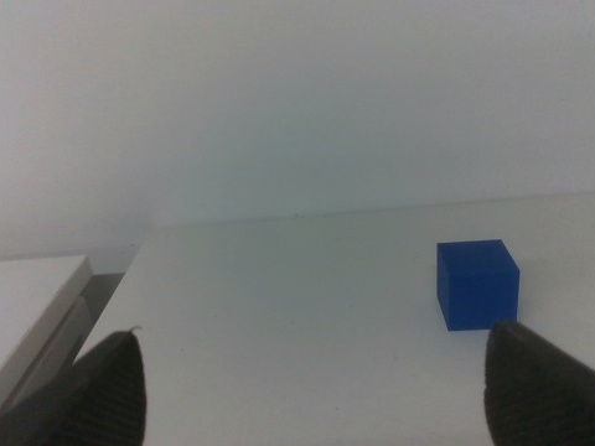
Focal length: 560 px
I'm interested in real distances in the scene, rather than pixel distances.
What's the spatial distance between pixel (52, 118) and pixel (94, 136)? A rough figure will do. 5 centimeters
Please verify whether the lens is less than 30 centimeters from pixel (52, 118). no
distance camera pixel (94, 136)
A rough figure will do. 61 centimeters
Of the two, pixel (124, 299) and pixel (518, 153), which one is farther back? pixel (518, 153)
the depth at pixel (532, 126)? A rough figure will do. 59 centimeters
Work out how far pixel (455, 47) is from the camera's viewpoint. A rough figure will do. 56 centimeters
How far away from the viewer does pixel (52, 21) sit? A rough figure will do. 56 centimeters
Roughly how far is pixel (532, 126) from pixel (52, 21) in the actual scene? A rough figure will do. 50 centimeters
